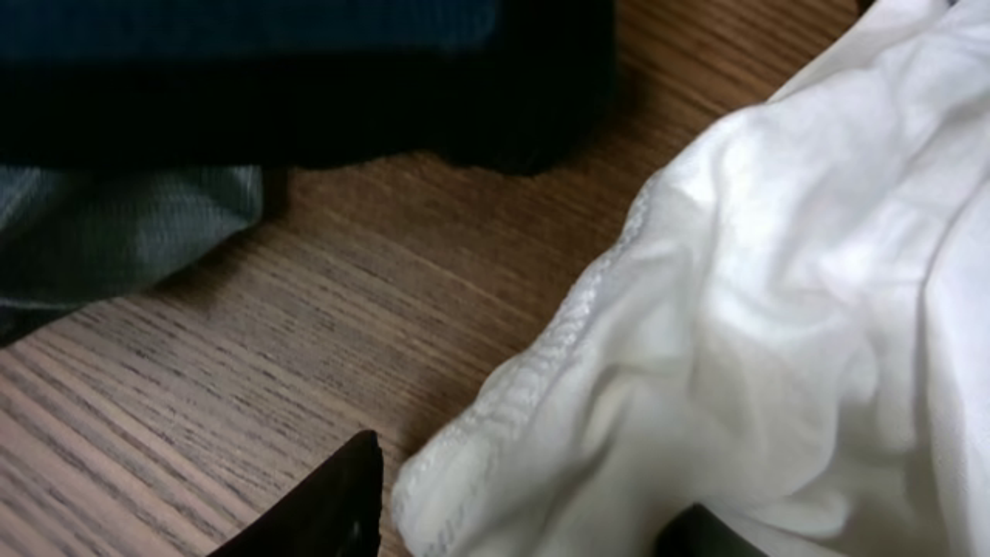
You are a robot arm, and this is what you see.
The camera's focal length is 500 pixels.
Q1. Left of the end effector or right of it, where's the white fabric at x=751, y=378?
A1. right

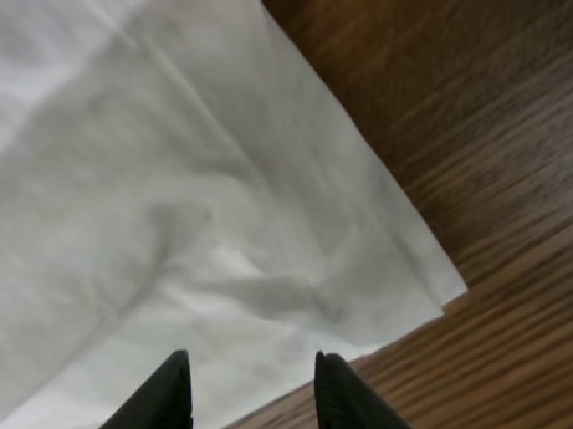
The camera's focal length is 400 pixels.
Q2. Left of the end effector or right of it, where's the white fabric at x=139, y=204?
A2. left

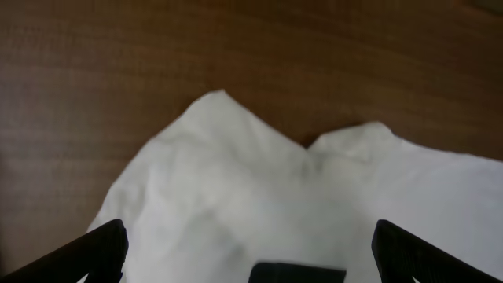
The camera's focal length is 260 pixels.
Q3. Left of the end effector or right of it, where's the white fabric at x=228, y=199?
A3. left

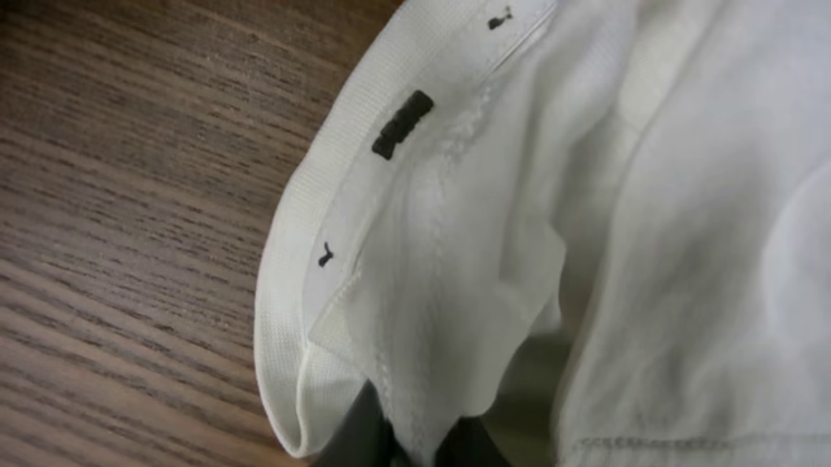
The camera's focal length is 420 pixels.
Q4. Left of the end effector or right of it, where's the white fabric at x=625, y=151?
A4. right

